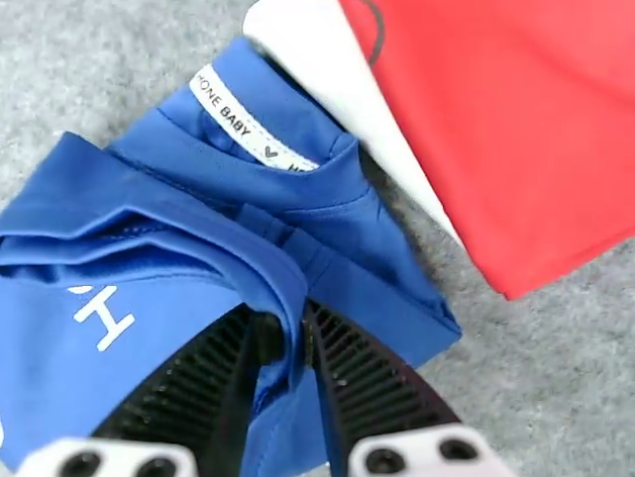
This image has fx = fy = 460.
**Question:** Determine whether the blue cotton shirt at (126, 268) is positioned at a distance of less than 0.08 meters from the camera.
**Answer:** nope

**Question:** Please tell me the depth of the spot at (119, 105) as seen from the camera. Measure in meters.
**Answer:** About 0.193 meters.

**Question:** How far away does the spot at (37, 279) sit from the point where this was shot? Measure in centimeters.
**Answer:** Somewhere near 15.5 centimeters.

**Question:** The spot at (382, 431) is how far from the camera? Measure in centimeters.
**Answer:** It's about 8.0 centimeters away.

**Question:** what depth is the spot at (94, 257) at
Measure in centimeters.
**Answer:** Close to 14.2 centimeters.

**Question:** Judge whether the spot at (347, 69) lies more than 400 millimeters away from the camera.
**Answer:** nope

